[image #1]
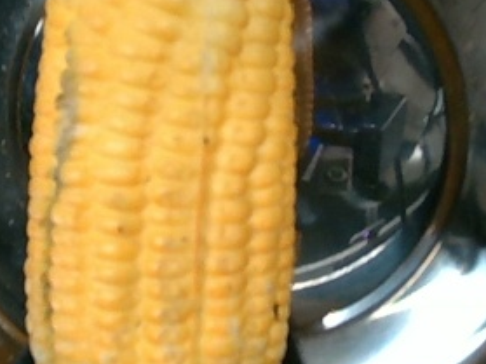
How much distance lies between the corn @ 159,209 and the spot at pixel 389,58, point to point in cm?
Roughly 10.7 centimeters
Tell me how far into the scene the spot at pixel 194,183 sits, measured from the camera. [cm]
Roughly 11.7 centimeters
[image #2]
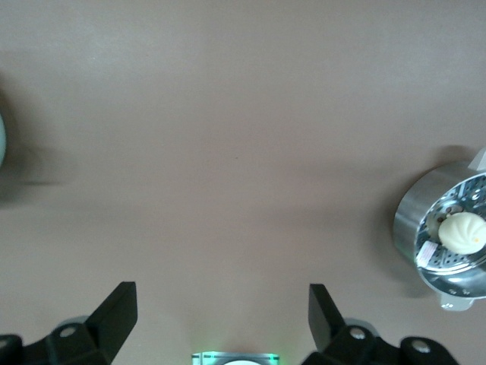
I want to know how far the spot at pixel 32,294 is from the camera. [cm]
Roughly 60.1 centimeters
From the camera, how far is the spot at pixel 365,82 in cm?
Roughly 49.1 centimeters
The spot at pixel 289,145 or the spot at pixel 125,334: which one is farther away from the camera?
The spot at pixel 289,145
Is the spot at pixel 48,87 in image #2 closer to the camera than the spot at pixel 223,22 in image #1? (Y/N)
N
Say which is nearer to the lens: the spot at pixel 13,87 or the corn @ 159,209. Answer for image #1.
The corn @ 159,209
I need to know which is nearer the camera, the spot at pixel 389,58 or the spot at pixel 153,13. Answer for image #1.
The spot at pixel 153,13
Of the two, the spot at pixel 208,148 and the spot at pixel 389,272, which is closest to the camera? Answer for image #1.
The spot at pixel 208,148
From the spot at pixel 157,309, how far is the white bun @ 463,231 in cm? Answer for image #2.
Roughly 61.1 centimeters
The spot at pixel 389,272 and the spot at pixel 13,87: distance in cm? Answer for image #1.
Roughly 12.9 centimeters
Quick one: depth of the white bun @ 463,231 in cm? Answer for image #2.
Roughly 52.4 centimeters
